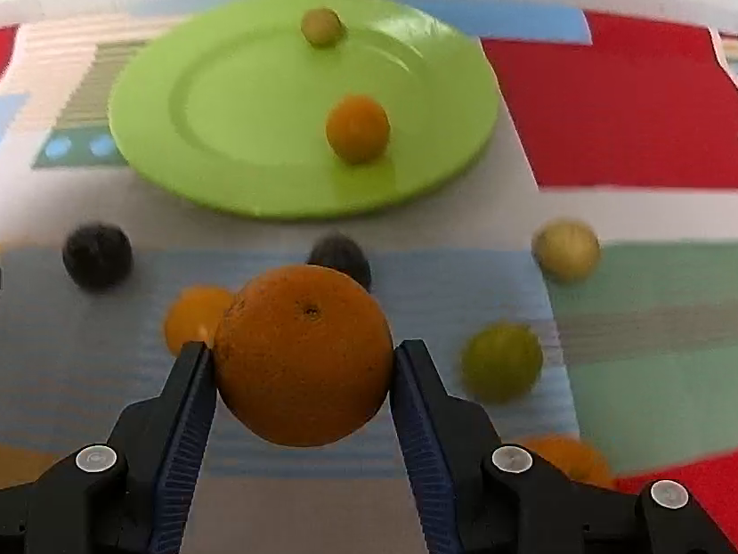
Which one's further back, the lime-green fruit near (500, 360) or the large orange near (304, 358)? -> The lime-green fruit.
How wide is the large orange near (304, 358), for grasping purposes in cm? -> 3.9 cm.
